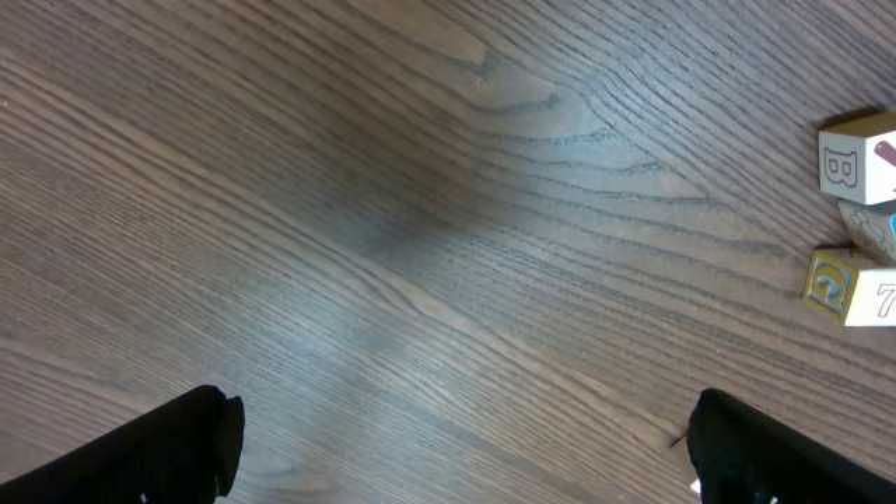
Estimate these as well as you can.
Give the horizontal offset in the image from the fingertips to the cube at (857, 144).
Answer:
0.175 metres right
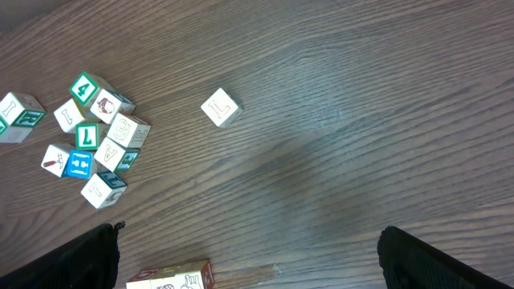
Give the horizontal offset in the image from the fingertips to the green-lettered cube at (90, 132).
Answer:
0.190 metres left
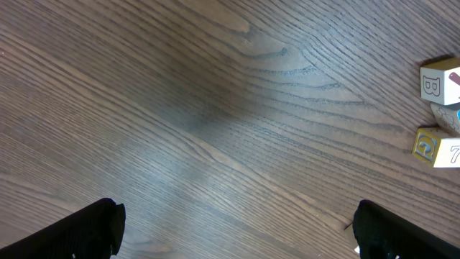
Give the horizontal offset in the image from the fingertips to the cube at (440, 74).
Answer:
0.175 metres right
